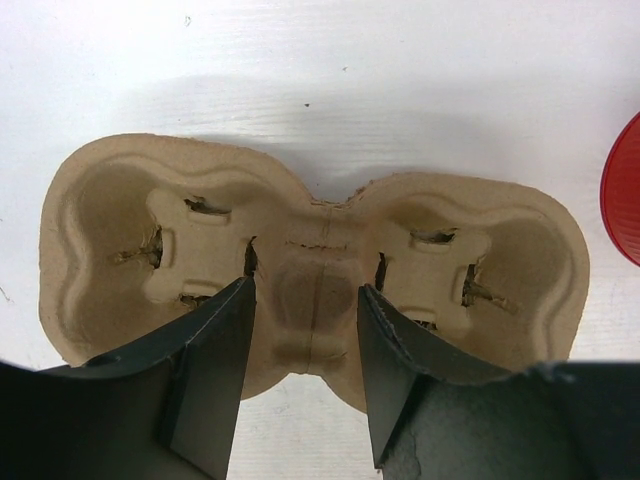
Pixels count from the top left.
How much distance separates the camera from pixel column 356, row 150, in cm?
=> About 20.6cm.
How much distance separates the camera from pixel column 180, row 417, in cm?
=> About 7.4cm.
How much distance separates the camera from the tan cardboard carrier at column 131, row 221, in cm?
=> About 17.2cm.
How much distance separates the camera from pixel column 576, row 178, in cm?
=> About 21.0cm.
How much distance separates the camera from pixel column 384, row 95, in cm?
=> About 20.1cm.
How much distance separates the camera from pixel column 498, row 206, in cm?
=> About 14.9cm.
